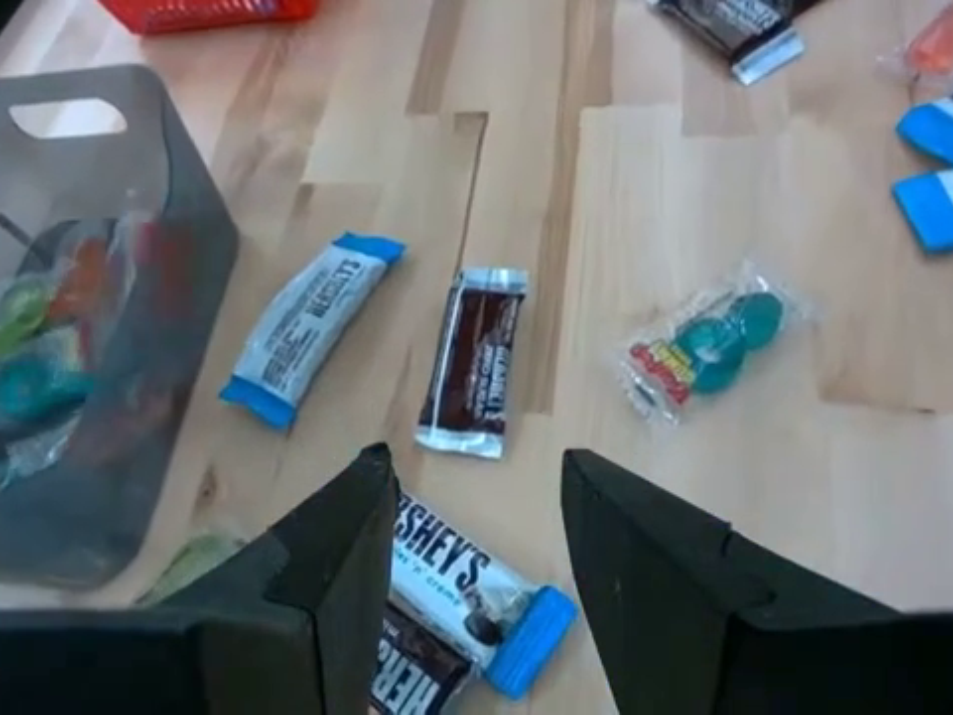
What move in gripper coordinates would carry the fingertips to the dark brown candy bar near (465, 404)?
0.6 centimeters to the right, then 3.8 centimeters down, then 11.7 centimeters forward
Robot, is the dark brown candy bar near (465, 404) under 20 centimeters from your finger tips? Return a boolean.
true
